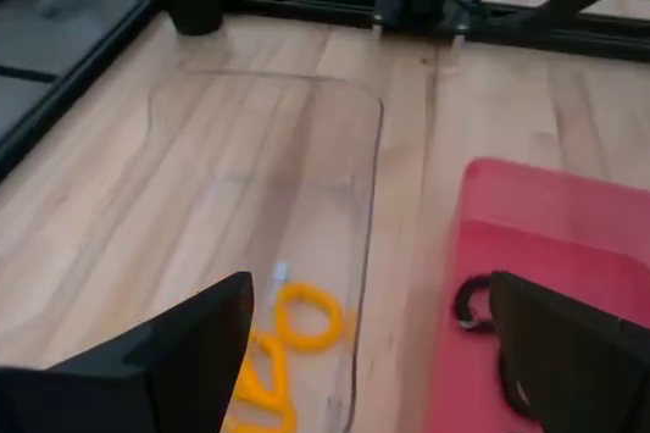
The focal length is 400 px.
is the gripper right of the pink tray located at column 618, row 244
nope
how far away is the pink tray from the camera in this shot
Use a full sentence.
Relative to the camera, the pink tray sits at a depth of 13.0 inches.
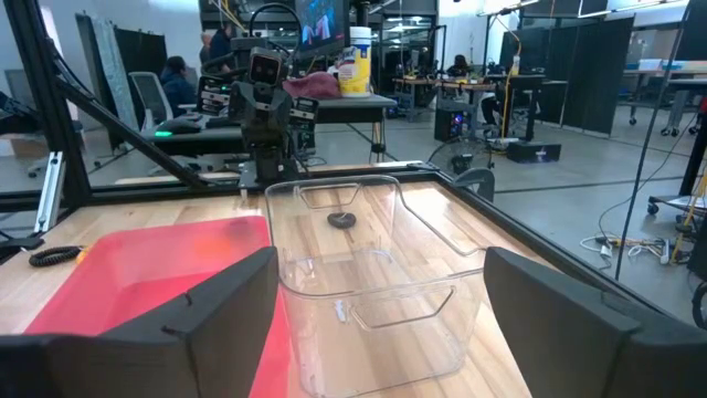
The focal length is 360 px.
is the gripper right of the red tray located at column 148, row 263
yep
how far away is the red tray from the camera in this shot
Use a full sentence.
Relative to the camera, the red tray sits at a depth of 17.0 inches.
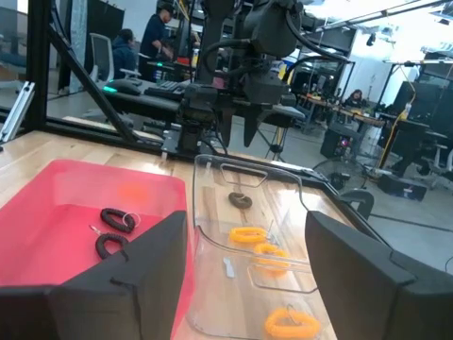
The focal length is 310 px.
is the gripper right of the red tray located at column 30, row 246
yep
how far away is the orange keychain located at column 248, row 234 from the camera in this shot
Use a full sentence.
Relative to the camera, the orange keychain located at column 248, row 234 sits at a depth of 18.7 inches.
